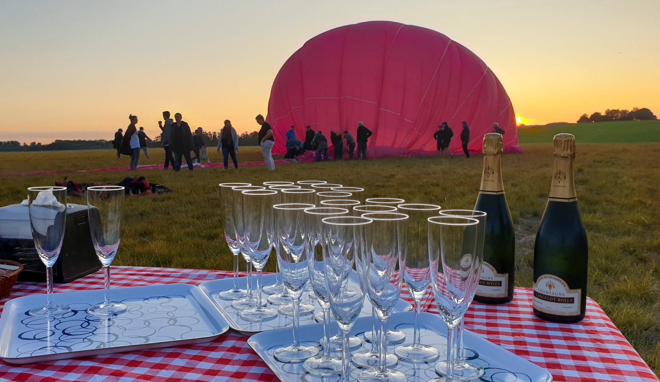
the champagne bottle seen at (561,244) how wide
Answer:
9 centimetres.
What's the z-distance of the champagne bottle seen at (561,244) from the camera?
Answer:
118 centimetres.
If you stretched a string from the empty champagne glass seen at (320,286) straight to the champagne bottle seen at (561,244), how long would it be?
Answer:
43 centimetres.
